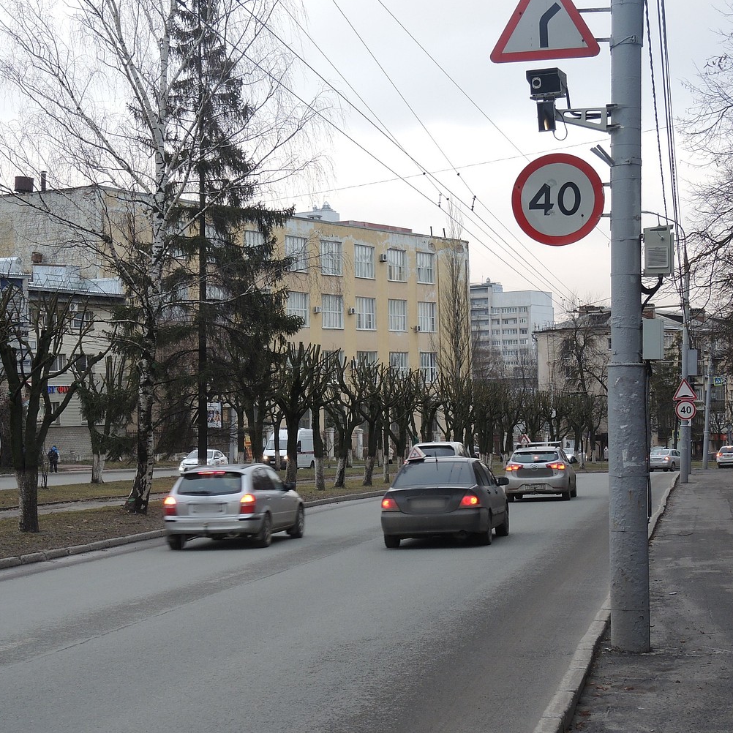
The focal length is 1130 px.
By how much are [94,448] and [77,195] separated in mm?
16720

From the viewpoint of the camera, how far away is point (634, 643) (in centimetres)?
822

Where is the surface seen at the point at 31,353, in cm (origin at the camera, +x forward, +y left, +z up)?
(2107, 630, 24)

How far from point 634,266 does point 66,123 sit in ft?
60.3

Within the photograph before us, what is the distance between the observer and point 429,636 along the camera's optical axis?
967 cm

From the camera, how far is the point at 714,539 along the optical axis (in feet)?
58.2

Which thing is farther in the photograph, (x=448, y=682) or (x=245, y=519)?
(x=245, y=519)

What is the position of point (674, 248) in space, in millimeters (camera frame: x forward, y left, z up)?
(8478, -2294, 881)

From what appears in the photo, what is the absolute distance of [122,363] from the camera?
119 feet

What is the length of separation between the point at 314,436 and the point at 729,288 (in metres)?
20.9

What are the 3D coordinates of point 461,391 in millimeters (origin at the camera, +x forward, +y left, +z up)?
(60923, -5097, -1360)

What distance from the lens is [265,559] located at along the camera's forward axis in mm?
16832

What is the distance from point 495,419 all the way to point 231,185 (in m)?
45.1

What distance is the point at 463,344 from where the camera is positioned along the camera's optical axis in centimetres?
7542

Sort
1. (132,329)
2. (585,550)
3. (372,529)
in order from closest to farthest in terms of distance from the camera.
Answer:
(585,550)
(372,529)
(132,329)

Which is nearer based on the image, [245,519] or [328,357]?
[245,519]

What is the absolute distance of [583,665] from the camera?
7598mm

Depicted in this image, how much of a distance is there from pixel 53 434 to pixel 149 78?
4618 centimetres

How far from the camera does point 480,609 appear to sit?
11229mm

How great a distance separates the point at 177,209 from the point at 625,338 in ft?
69.9

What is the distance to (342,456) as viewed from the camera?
4093cm

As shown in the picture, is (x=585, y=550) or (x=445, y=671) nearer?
(x=445, y=671)

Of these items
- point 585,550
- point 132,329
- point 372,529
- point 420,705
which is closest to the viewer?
point 420,705
